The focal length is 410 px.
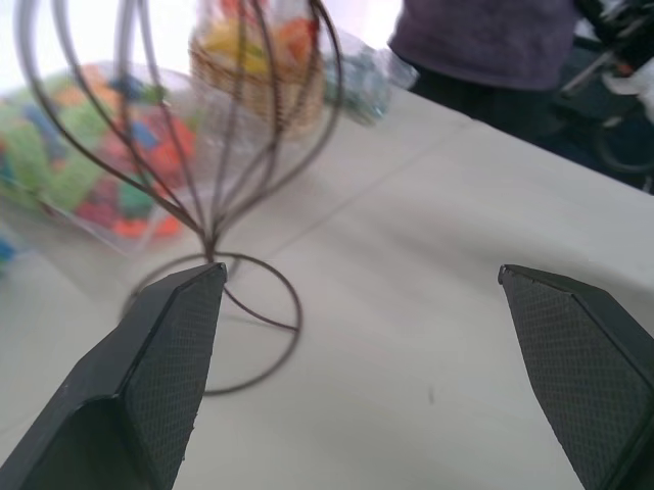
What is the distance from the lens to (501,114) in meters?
0.87

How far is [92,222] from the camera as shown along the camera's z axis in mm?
358

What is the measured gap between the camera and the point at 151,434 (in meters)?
0.06

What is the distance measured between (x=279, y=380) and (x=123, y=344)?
26.1cm

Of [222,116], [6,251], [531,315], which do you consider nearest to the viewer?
[531,315]

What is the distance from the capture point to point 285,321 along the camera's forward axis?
0.35m

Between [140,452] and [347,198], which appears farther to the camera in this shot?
[347,198]

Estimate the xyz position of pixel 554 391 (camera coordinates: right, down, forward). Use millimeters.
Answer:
(45, 29, 80)

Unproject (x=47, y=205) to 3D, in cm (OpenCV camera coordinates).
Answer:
(-25.9, -3.8, 36.5)

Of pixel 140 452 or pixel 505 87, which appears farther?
pixel 505 87

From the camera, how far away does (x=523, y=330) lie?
0.311 ft

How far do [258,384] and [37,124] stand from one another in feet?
1.05

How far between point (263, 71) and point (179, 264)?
0.944 ft

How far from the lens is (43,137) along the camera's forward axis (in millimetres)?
369

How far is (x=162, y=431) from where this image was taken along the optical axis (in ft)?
0.22

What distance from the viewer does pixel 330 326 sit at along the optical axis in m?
0.35

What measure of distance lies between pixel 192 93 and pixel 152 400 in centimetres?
48.3
